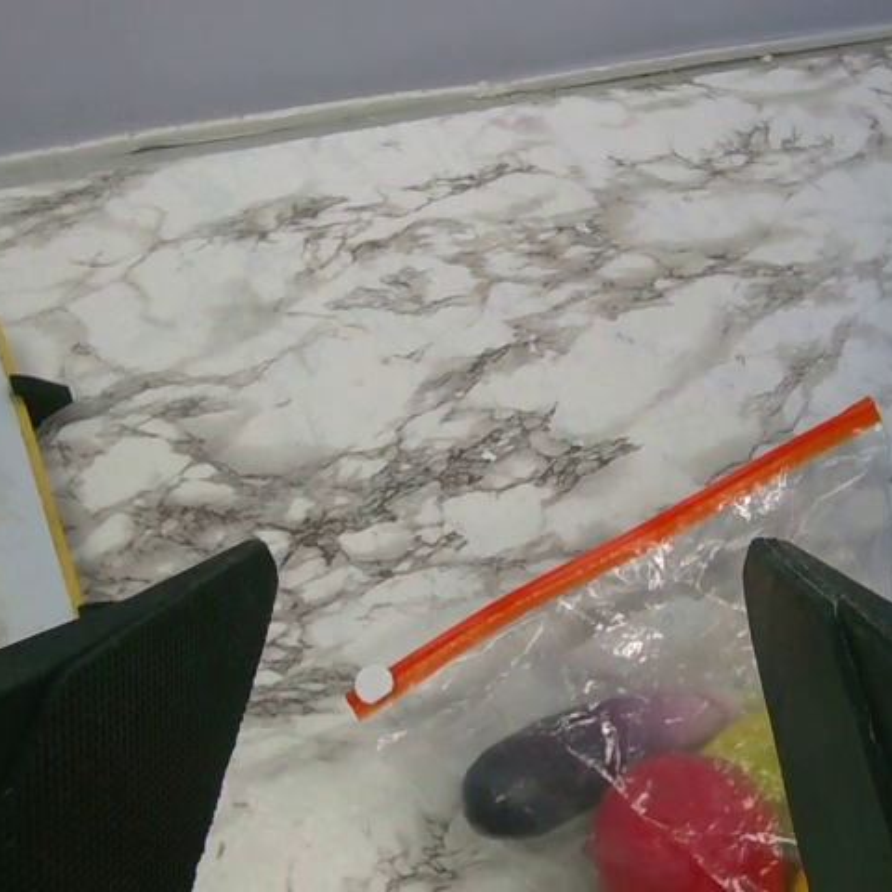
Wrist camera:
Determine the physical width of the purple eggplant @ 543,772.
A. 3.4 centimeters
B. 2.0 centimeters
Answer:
A
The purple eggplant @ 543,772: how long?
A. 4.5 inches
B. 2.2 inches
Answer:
A
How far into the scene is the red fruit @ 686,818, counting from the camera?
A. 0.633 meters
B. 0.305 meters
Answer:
B
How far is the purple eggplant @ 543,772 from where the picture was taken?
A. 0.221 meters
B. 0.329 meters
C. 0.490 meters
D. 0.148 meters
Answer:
B
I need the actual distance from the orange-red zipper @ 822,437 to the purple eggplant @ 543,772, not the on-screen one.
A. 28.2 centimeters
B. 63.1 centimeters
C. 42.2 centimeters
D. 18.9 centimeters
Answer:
D
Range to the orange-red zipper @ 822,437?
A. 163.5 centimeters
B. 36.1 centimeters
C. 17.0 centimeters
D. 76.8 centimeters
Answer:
B
